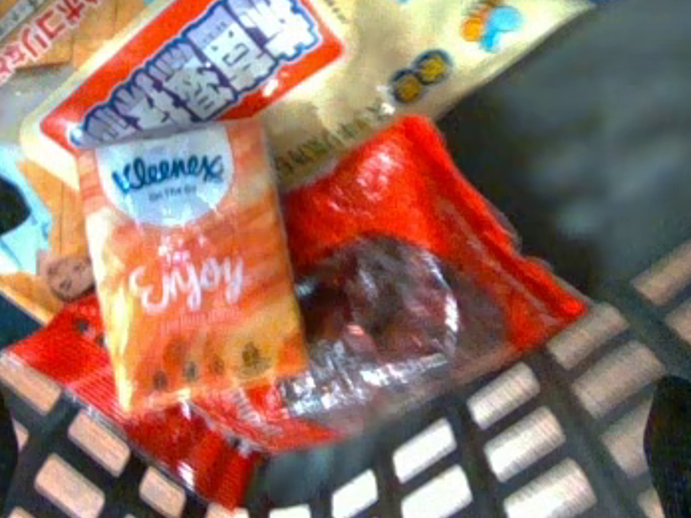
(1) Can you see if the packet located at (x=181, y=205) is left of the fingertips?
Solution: Yes.
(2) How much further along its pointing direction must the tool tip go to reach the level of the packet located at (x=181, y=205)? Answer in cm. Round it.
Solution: Around 9 cm.
